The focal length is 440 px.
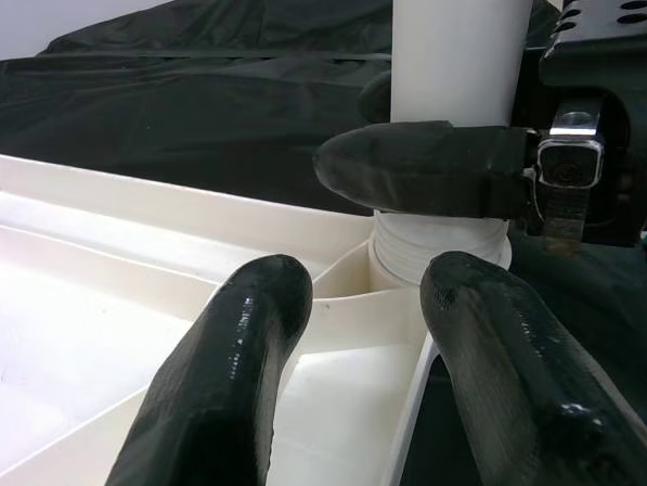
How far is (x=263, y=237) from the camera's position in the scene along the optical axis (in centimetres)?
21.9

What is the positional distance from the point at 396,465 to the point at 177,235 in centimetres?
16.6

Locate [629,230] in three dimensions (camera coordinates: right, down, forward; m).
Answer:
(0.070, -0.003, 0.101)

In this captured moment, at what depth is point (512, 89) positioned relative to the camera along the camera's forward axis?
130mm

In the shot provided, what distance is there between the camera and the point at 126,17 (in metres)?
0.609

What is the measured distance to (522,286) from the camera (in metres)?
0.076

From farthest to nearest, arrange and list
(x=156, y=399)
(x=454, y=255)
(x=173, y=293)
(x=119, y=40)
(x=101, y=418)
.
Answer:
(x=119, y=40), (x=173, y=293), (x=101, y=418), (x=454, y=255), (x=156, y=399)

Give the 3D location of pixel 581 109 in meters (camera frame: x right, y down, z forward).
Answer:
(0.058, -0.030, 0.099)

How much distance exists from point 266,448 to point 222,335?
1.8cm

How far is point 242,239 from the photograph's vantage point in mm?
225

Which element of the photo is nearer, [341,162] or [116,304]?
[341,162]

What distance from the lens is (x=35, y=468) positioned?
0.139 meters

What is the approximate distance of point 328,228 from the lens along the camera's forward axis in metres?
0.197

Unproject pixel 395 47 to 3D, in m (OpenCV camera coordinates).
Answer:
(0.022, -0.060, 0.136)

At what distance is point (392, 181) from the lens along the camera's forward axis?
0.408 ft

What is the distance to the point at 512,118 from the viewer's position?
131 mm

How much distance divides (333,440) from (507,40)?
0.137 m

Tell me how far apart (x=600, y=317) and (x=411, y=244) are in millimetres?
102

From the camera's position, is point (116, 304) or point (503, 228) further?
point (116, 304)

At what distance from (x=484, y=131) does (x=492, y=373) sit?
0.074 meters

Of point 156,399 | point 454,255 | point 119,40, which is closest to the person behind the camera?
point 156,399

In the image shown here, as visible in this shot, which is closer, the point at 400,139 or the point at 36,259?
the point at 400,139

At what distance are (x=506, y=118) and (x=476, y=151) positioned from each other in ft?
0.088
